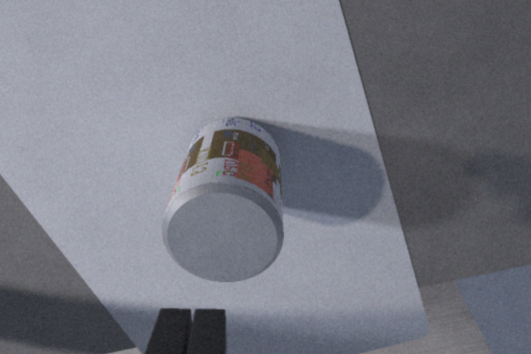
Please report the left/right offset of the point at (185, 4) from the gripper.
=> Left 1.2 inches
what in-plane offset gets the end effector aligned with the point at (186, 63) in the wrist cam view
=> Left 1.3 inches; up 1.0 inches
The can: nearer than 6 inches to the end effector's fingertips?
=> Yes
does the gripper's pointing line pass within 1.7 inches of the point at (197, 81)
=> Yes
What's the forward offset of the point at (197, 81) from the fingertips along the tool axis?
=> 8.9 inches
